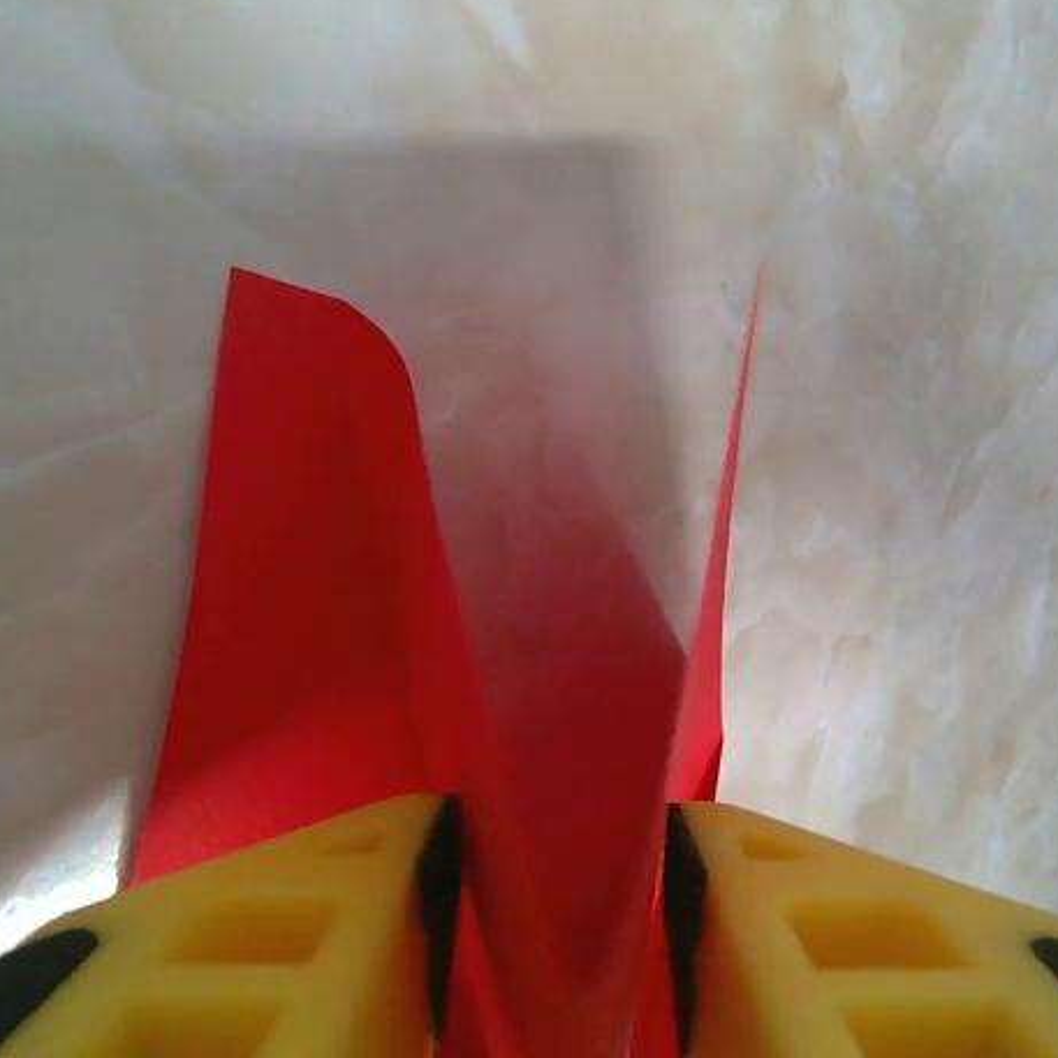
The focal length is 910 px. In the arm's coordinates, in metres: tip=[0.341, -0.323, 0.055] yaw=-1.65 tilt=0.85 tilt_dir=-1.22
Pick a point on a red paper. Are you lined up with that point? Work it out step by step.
Red paper: at (332, 693)
Spot straight below the gripper: (367, 746)
Error right in the image ≈ -0.005 m
Error up in the image ≈ 0.008 m
Image right, in the arm's axes = (cos(yaw), sin(yaw)) = (cos(-1.65), sin(-1.65)) = (-0.079, -0.997)
Image up, in the arm's axes = (-sin(yaw), cos(yaw)) = (0.997, -0.079)
Move = error right × image right + error up × image up = -0.005 × (-0.079, -0.997) + 0.008 × (0.997, -0.079) = (0.008, 0.004) m
Goal = tip + move = (0.341, -0.323) + (0.008, 0.004) = (0.349, -0.319) m
Length of the move = √(0.008² + 0.004²) = 0.009 m
Lined up (within 0.02 m)? 0.009 < 0.02, so yes
